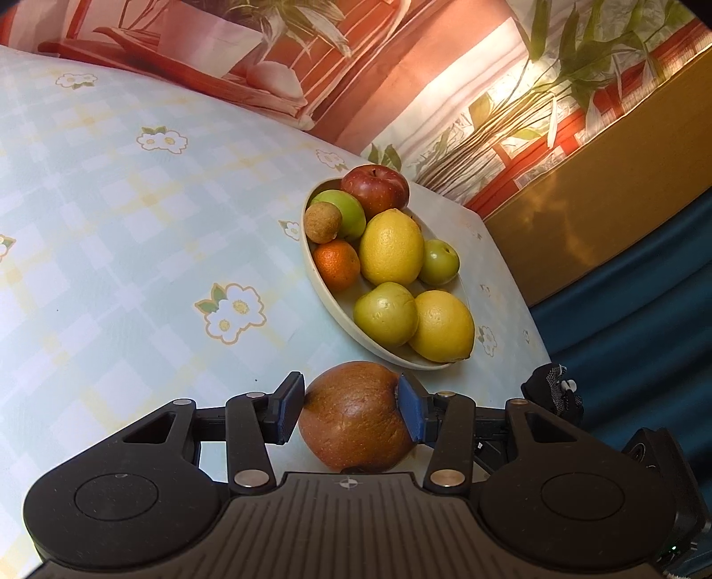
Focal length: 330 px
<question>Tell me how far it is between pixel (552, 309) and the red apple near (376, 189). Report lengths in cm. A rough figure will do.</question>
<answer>78</answer>
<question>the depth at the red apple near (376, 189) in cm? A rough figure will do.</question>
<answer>27</answer>
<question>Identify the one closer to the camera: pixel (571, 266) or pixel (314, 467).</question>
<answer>pixel (314, 467)</answer>
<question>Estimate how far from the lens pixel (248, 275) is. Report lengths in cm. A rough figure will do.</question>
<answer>21</answer>
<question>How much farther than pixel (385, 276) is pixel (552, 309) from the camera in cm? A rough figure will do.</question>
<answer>55</answer>
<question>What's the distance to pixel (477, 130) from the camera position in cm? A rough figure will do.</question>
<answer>53</answer>
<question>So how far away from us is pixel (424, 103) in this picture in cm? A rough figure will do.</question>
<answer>47</answer>
